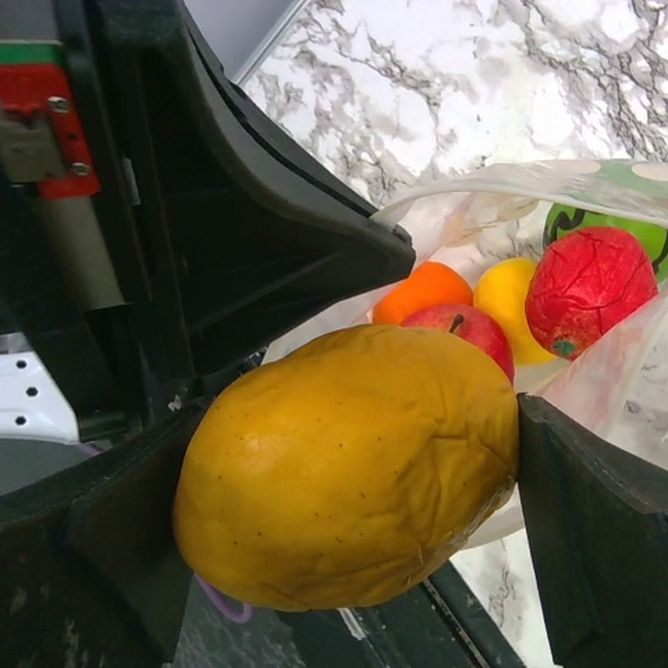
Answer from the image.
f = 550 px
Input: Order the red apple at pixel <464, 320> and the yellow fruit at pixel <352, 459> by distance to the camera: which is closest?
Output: the yellow fruit
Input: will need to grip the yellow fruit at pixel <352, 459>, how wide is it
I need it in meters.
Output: 0.054 meters
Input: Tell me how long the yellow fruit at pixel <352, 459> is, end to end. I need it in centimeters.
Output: 8.0 centimeters
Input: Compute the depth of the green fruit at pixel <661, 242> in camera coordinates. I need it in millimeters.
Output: 298 millimeters
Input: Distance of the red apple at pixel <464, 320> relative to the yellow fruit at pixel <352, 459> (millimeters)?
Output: 209 millimeters
